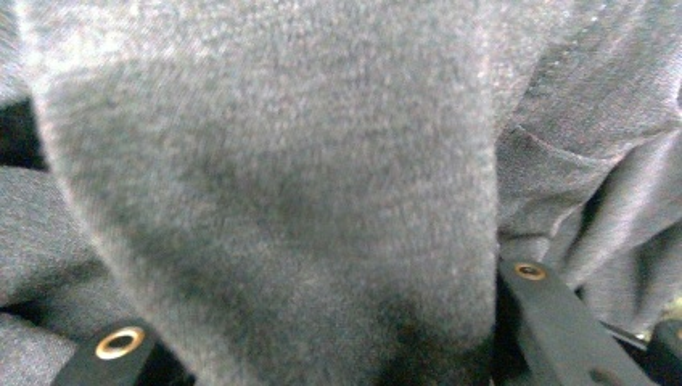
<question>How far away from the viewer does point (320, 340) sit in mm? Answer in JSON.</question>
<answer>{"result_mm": 65}</answer>
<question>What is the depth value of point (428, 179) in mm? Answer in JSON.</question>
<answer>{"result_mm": 61}</answer>
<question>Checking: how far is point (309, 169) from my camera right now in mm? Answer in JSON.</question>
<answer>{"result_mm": 60}</answer>
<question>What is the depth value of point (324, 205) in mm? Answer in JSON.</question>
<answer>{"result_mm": 62}</answer>
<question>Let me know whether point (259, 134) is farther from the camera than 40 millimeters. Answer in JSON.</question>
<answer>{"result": true}</answer>
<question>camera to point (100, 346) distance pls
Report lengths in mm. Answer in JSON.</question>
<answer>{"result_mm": 60}</answer>
